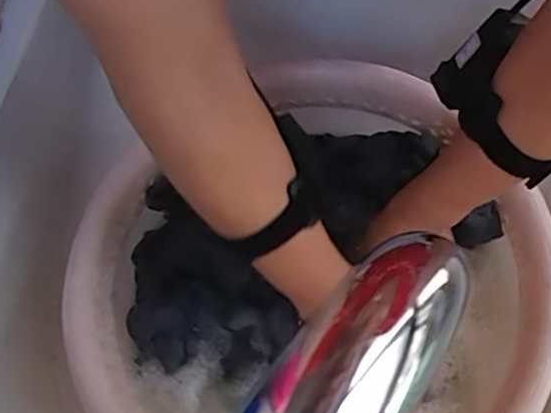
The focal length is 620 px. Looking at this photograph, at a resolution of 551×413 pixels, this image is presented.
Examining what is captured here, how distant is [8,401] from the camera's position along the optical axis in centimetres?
54.1

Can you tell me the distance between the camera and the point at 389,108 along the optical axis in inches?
20.74

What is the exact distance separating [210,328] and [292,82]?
0.726 ft

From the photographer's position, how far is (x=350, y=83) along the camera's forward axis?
51.8 cm

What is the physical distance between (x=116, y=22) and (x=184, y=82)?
0.047 metres

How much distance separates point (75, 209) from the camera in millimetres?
603

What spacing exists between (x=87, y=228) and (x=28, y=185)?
8.1cm

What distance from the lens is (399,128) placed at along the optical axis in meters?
0.548

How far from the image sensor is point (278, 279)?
0.430 m

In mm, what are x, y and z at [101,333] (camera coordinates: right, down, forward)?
(-135, 100, 499)

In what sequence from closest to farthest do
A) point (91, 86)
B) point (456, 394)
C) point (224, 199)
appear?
1. point (224, 199)
2. point (456, 394)
3. point (91, 86)

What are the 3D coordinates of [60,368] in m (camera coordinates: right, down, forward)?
(-0.195, 0.149, 0.589)

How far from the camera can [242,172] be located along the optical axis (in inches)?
14.37

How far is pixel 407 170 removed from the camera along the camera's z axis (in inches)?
19.79

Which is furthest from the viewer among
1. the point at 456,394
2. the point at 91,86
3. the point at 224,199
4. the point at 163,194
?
the point at 91,86

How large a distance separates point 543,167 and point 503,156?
2.5cm

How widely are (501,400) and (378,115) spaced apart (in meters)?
0.259

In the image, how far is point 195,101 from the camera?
0.325 metres

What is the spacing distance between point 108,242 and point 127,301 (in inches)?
2.33

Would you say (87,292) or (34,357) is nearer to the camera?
(87,292)

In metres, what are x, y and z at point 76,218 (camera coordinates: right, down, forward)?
(-0.187, 0.011, 0.607)

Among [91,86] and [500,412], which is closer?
[500,412]
